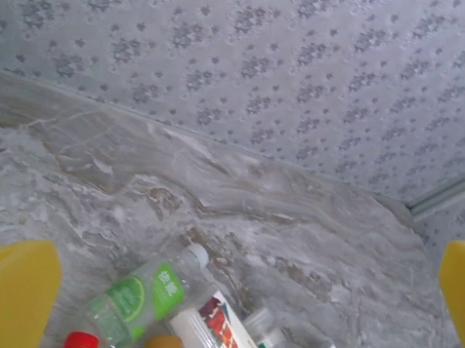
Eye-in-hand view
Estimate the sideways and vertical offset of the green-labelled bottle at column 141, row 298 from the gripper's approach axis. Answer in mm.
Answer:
left: 107, then down: 260
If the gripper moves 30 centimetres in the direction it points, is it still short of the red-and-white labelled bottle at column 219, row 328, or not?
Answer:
no
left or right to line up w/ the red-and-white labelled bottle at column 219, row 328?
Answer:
left
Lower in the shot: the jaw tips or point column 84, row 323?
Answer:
point column 84, row 323
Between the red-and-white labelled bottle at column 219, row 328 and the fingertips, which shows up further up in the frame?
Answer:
the fingertips
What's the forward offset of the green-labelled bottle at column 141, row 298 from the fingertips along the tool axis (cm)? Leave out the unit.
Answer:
19.9
